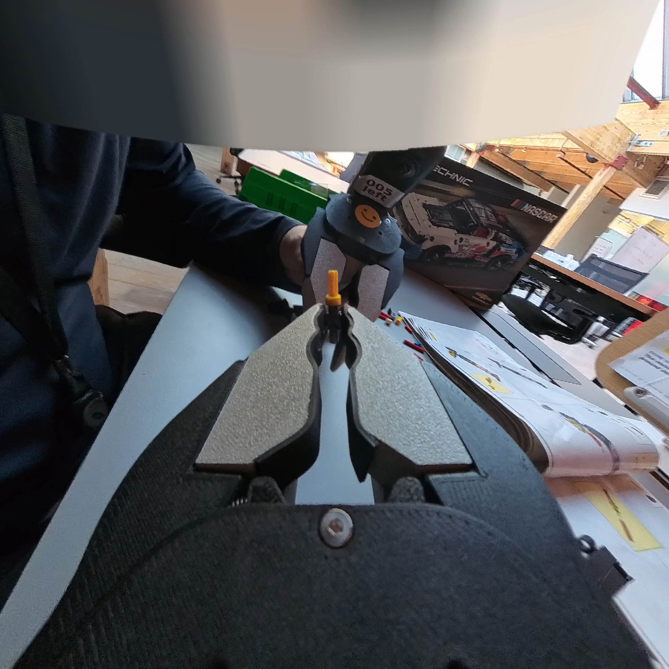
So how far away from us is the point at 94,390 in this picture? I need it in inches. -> About 9 in.
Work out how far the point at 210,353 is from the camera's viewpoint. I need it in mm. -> Maybe 240 mm.
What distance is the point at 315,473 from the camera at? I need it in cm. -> The depth is 19 cm.
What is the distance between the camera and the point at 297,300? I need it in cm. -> Approximately 38 cm.
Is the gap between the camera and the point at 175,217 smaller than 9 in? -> No
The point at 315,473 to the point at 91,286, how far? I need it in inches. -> Roughly 40 in.
